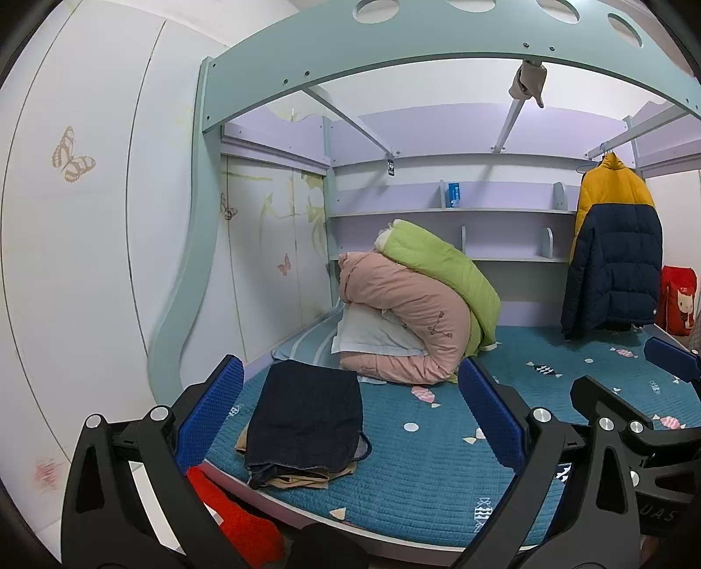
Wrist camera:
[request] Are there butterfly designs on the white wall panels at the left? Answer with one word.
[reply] Yes
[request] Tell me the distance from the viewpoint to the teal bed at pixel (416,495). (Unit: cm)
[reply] 43.1
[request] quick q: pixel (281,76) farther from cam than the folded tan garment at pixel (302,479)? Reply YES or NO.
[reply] YES.
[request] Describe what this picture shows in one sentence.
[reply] Two black grippers with blue pads reach toward a bed with a teal quilted cover, holding folded clothes and a heap of pink and green bedding, with lavender shelves behind it and a jacket hanging at the right.
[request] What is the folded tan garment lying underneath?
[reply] The folded dark garment
